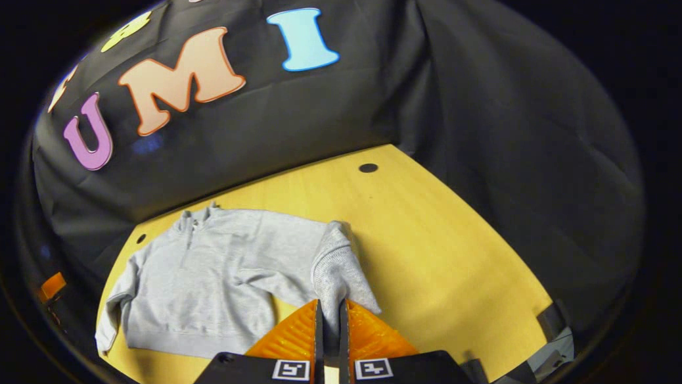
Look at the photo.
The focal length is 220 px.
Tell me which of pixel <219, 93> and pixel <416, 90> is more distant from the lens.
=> pixel <416, 90>
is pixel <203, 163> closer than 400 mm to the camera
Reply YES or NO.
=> NO
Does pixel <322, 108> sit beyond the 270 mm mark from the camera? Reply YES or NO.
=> YES
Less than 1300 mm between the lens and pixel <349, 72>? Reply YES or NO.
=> YES
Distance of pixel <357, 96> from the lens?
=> 579 mm
